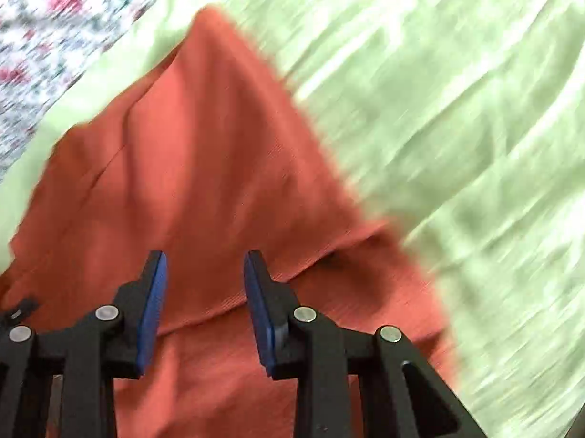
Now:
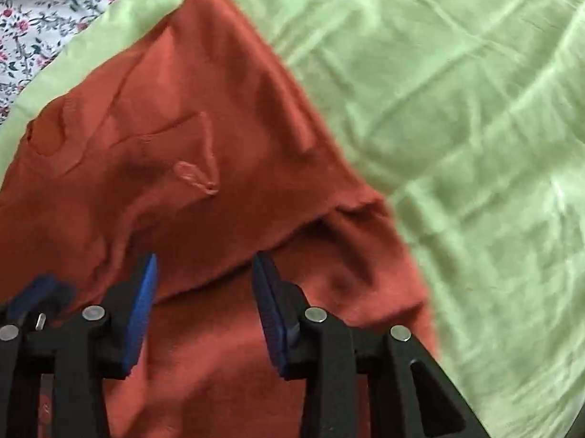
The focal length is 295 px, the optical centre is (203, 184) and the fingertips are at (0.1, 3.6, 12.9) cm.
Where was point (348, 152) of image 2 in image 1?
[371, 180]
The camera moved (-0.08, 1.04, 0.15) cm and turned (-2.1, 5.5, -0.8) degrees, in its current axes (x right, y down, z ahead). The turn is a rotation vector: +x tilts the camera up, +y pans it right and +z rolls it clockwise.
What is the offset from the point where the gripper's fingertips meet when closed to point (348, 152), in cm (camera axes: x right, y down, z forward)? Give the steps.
Same point in image 1: (371, 180)
Lens distortion: too large to triangulate
Estimated depth: about 14.1 cm
Right of the camera: about 7.6 cm
Down from the camera: about -1.7 cm
From the fingertips = (right, down, depth) - fingertips = (7.6, -1.7, 14.1) - (0.1, 3.6, 12.9) = (7.5, -5.3, 1.2) cm
Would the fingertips close on that exact spot? no
